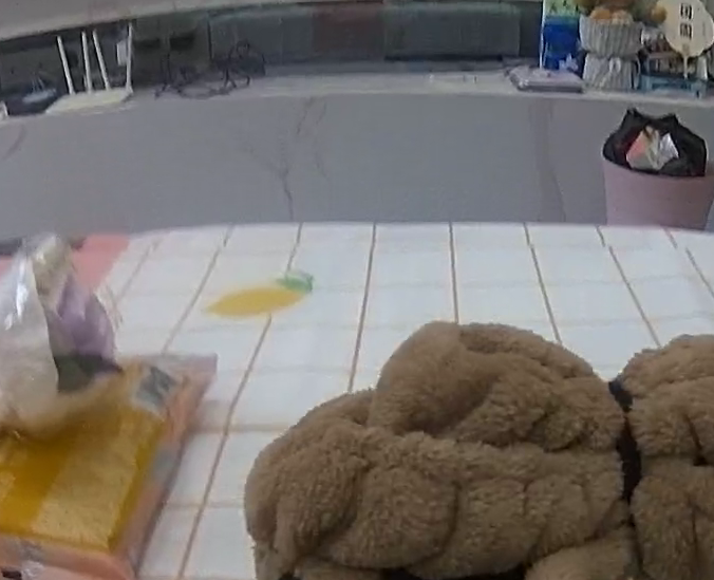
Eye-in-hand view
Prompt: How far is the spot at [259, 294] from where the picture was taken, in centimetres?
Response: 45.0 centimetres

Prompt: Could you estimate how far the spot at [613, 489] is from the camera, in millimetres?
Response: 125 millimetres

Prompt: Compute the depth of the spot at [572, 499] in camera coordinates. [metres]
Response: 0.124 metres

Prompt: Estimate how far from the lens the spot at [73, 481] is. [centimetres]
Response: 26.1 centimetres

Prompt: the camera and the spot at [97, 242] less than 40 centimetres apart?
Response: nope

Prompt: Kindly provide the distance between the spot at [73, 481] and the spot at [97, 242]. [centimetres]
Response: 30.3 centimetres

